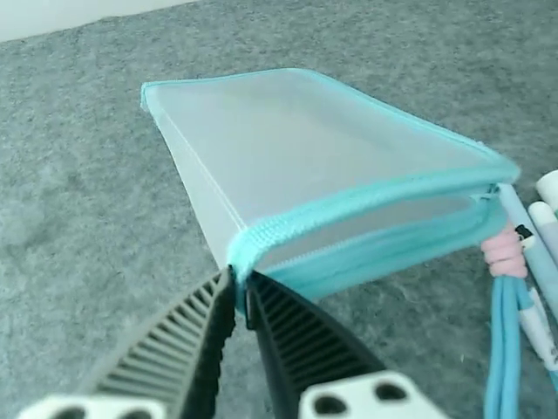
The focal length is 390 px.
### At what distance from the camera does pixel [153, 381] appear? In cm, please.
8 centimetres

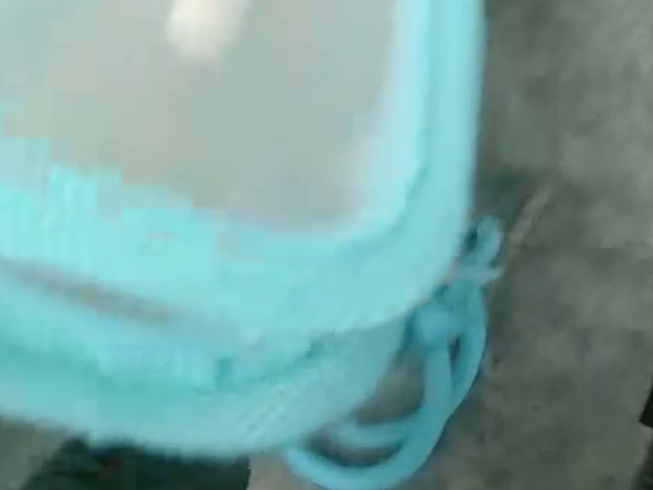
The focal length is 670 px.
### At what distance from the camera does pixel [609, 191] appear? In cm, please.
16 centimetres

